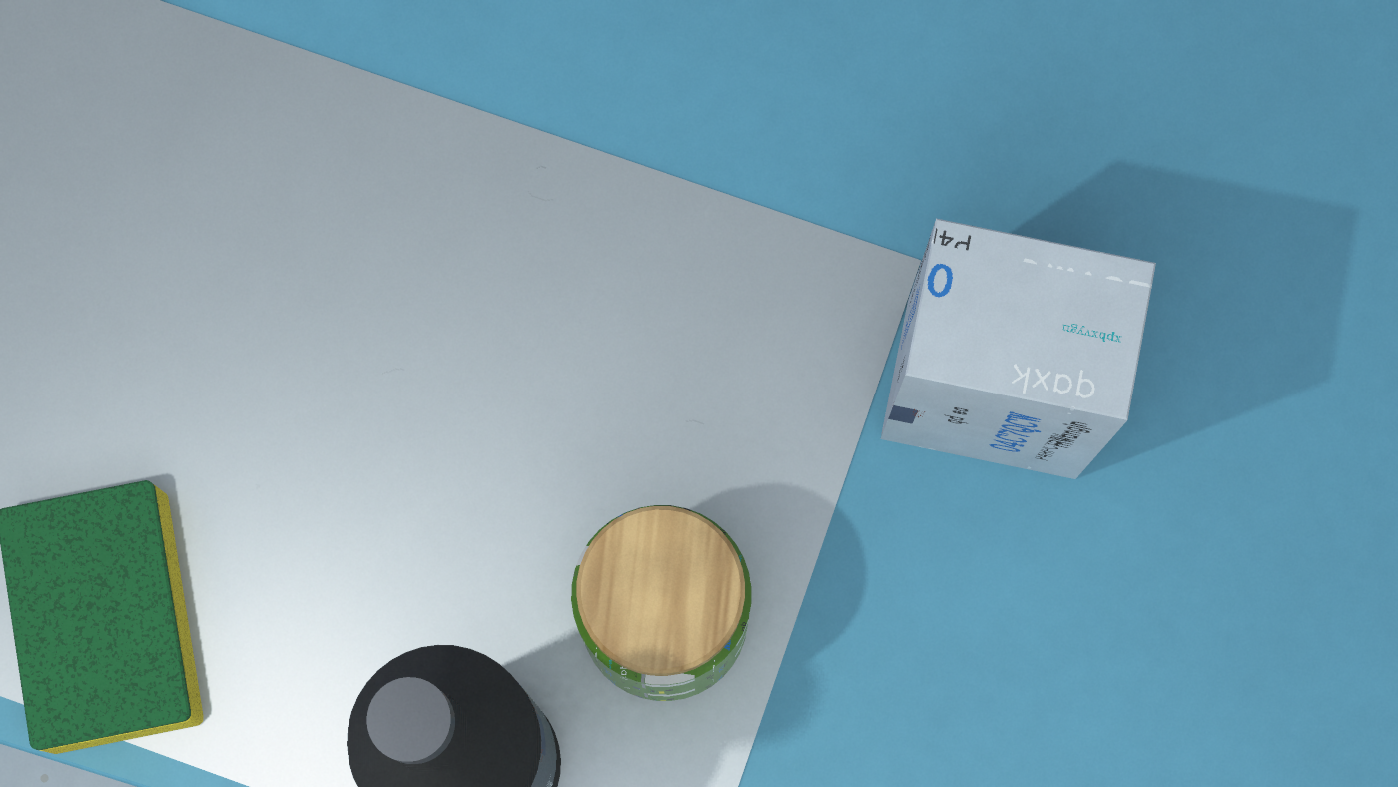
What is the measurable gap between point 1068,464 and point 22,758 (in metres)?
1.00

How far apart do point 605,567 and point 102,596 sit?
0.821 feet

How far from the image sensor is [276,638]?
1.22 meters

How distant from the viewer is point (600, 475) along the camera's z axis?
4.043 feet

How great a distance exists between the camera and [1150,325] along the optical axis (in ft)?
4.10

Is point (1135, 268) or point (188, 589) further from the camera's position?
point (188, 589)

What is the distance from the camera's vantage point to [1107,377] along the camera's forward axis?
1084 mm

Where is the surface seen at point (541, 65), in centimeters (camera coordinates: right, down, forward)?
(-7.9, -16.4, 127.5)

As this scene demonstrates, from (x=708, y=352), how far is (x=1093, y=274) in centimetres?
22.6

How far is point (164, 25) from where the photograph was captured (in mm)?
1277

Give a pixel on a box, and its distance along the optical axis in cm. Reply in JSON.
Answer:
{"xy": [1018, 350], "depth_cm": 108.7}

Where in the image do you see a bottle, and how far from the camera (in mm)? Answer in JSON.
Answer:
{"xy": [449, 726], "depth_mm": 910}

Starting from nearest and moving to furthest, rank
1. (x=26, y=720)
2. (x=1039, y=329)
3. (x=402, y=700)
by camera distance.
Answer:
1. (x=402, y=700)
2. (x=1039, y=329)
3. (x=26, y=720)

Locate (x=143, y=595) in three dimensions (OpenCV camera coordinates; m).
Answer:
(-0.258, 0.094, 1.184)

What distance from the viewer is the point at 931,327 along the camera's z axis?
1.09m

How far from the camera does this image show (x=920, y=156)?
4.151 feet

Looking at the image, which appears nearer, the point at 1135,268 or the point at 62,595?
the point at 1135,268

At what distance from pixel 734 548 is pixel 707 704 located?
0.387ft

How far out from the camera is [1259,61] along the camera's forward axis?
127.5cm
